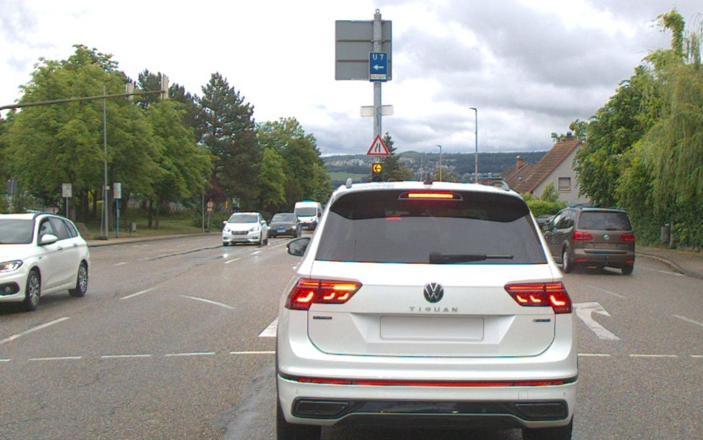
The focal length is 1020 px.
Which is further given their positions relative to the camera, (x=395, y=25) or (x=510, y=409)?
(x=395, y=25)

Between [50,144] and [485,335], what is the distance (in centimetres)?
5863

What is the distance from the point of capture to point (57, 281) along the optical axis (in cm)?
1736

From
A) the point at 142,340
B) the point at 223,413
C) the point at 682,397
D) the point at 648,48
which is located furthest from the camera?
the point at 648,48

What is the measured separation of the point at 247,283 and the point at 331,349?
51.9 ft

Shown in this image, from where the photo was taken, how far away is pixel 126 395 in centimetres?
854

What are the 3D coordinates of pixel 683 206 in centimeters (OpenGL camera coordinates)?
(1277, 49, -3864)

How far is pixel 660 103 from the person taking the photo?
132ft

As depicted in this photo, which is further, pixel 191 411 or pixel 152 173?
pixel 152 173

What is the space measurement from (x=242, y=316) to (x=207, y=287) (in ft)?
19.3

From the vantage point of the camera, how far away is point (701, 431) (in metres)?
7.06

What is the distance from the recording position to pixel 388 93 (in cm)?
3572

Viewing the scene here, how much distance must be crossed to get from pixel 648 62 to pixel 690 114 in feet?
25.3

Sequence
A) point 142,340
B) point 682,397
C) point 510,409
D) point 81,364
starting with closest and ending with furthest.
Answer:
point 510,409, point 682,397, point 81,364, point 142,340

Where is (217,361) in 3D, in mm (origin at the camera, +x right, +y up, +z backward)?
(-1328, -1346, -10300)

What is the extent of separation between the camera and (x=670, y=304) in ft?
54.7

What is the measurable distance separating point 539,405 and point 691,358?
225 inches

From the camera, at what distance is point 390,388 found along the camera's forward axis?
5490mm

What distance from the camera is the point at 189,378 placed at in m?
9.44

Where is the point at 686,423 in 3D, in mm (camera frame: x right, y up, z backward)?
(2420, -1405, -7272)

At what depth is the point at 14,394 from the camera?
8951mm

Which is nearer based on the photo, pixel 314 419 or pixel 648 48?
pixel 314 419

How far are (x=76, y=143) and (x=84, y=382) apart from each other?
52455 mm
